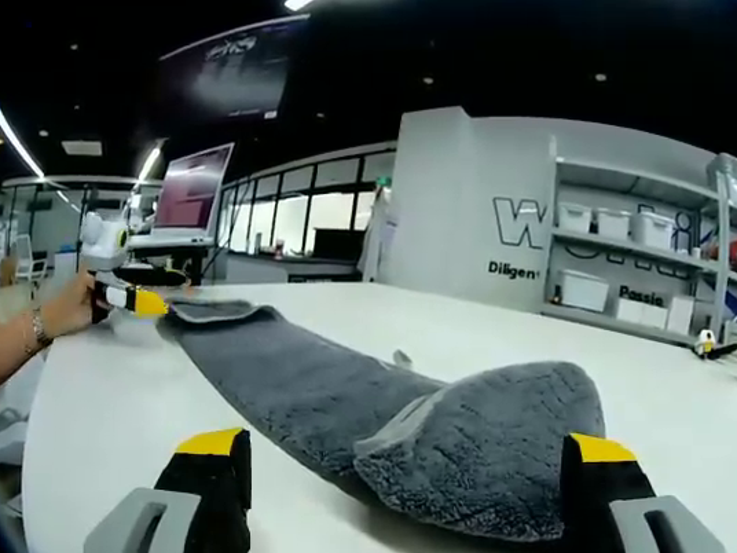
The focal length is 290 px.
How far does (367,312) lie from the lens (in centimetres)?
62.2

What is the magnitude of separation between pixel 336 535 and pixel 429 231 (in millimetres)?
2891

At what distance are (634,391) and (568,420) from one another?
0.270 m

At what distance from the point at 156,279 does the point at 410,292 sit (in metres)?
0.859

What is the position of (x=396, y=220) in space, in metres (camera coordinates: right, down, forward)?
(0.292, -0.593, 3.053)

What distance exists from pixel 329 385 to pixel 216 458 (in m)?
0.175

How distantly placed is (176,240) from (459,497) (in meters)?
0.675

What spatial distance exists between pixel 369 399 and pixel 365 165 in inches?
171.86

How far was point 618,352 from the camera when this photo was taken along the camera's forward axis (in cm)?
44.7

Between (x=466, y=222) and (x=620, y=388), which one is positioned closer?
(x=620, y=388)

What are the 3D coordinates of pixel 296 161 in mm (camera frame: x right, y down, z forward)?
(-1380, -2153, 5051)

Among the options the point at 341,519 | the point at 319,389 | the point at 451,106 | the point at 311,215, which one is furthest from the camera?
the point at 311,215

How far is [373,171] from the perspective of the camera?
4.123 metres

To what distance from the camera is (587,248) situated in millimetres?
2045

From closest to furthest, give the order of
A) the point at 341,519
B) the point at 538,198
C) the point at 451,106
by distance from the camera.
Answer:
the point at 341,519 → the point at 538,198 → the point at 451,106

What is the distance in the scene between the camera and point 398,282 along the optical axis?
3036mm

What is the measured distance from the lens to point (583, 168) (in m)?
1.666

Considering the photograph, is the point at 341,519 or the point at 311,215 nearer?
the point at 341,519

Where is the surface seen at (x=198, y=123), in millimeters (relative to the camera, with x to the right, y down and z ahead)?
(-470, -423, 611)

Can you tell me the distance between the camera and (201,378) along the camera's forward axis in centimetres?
23.4

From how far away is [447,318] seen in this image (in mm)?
659

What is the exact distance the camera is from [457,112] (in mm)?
2682

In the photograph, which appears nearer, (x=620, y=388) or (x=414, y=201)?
(x=620, y=388)
